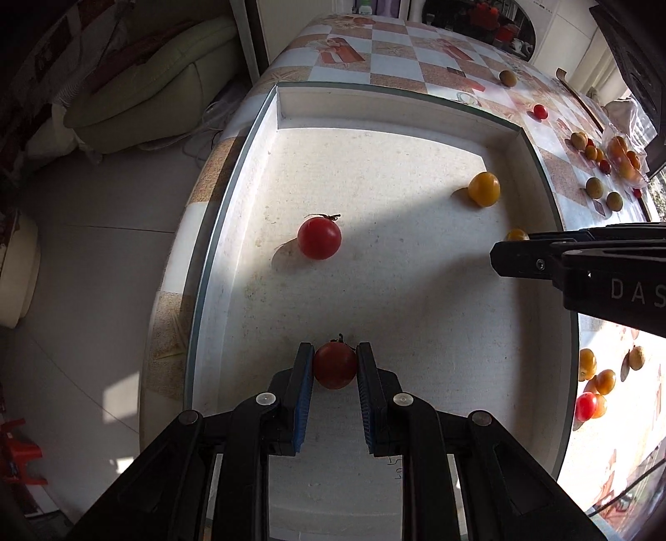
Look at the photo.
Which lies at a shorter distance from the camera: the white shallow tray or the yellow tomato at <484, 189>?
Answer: the yellow tomato
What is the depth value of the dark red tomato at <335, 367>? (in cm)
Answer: 11.1 cm
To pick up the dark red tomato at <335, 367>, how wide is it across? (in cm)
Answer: 2.3 cm
